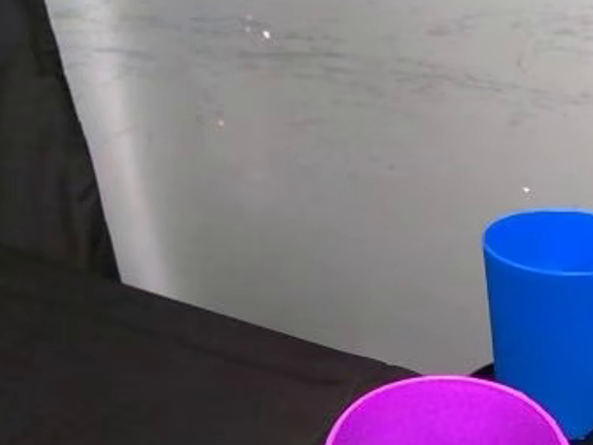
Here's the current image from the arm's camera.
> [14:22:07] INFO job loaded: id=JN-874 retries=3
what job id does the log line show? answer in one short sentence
the job id in the log is JN-874.
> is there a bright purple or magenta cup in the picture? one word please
yes
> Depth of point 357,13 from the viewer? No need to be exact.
0.75 m
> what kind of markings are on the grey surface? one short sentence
it has faint dark streaks and a few tiny bright specks.
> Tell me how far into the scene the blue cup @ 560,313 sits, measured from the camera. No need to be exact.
0.24 m
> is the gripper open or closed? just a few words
can't tell, no gripper clearly visible
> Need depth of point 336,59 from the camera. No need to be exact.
0.78 m
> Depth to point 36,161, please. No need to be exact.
0.93 m
